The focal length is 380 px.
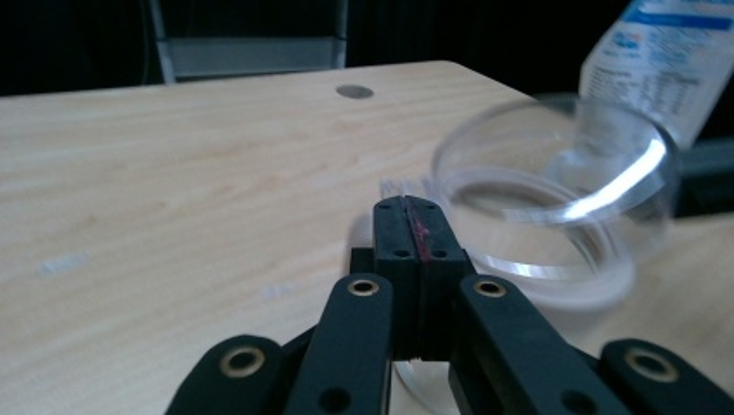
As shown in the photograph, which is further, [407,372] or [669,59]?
[669,59]

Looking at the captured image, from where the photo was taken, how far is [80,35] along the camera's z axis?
1186 millimetres

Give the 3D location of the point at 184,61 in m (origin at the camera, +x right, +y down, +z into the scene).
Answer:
(-0.704, -0.564, 1.436)

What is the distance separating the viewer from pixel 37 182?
27.4cm

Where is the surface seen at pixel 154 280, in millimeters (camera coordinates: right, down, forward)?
(-123, 42, 217)

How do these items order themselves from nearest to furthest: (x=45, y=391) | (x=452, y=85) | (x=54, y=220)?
(x=45, y=391) → (x=54, y=220) → (x=452, y=85)

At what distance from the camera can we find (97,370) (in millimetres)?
173

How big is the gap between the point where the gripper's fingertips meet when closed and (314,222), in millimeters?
168

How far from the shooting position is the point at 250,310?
0.208m

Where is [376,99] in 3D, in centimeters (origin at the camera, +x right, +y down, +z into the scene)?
(1.1, -13.8, 47.6)

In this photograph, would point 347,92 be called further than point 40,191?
Yes

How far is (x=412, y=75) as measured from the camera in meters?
0.574

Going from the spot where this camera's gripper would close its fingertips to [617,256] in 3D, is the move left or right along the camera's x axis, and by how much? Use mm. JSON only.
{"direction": "right", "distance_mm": 75}

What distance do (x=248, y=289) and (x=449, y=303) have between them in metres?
0.168

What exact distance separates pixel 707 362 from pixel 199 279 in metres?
0.298

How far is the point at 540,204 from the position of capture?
0.427 ft

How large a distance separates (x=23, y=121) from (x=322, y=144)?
0.269 metres

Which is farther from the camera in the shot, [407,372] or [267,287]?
[267,287]

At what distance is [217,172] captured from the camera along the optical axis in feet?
1.019

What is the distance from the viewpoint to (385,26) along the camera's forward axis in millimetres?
1671

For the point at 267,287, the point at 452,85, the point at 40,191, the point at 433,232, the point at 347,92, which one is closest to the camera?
the point at 433,232

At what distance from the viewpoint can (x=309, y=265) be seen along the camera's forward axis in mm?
240

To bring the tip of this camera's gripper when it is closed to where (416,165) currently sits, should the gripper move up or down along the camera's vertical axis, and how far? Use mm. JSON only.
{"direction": "up", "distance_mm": 48}

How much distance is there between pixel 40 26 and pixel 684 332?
1.624 metres

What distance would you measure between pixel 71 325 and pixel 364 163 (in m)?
0.238

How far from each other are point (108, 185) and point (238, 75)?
1.441 meters

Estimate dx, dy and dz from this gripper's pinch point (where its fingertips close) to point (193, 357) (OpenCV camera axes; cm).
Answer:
(-9.5, 6.6, 7.0)
